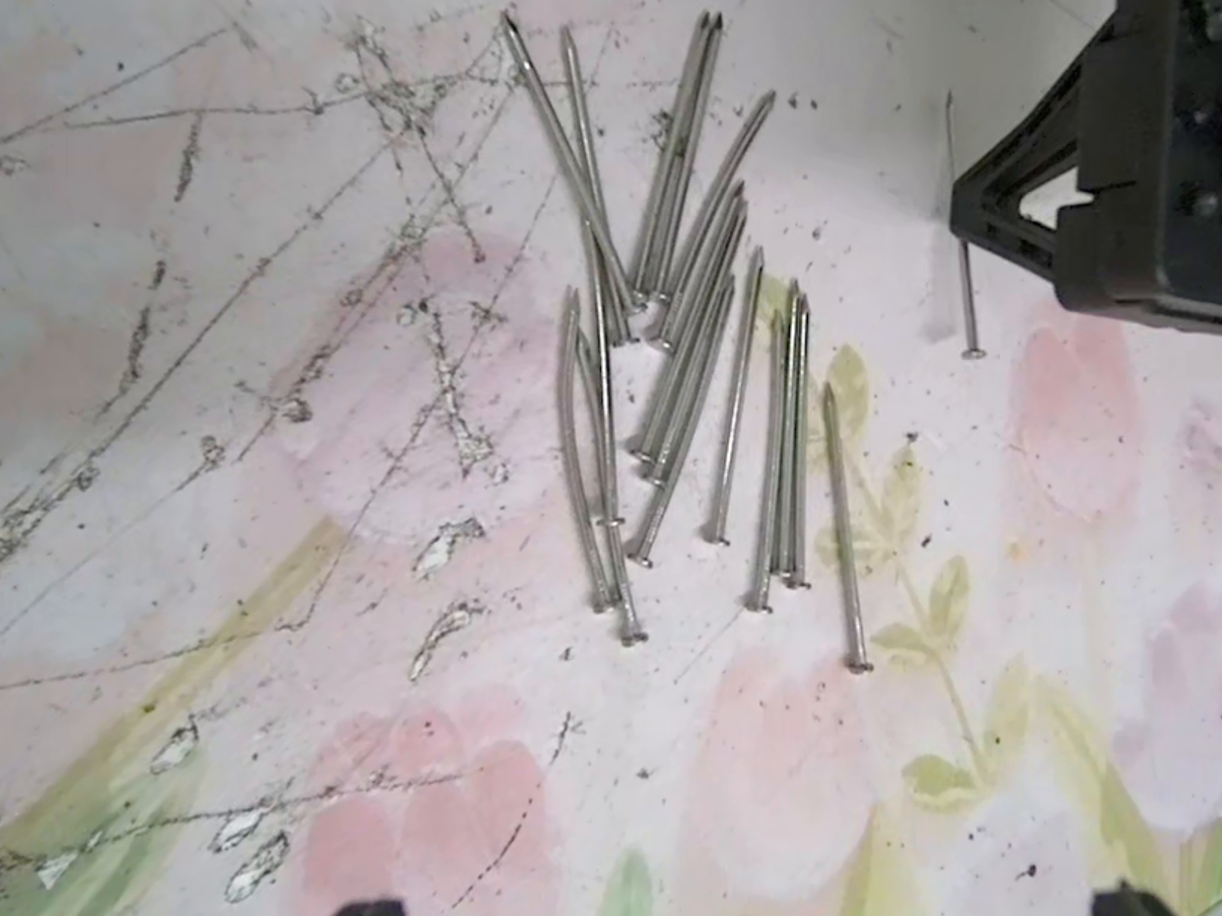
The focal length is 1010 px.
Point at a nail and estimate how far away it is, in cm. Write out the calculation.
Position in the image: (861, 660)
Edges: (821, 388), (860, 671)
Apparent size = √((860 − 821)² + (671 − 388)²) = 286 px
True size ≈ 7.5 cm
Depth = focal length × true size ÷ apparent size = 1010 × 7.5 ÷ 286 = 26.5 cm
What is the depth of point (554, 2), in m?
0.251
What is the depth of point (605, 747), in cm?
25.1
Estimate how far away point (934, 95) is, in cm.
30.1
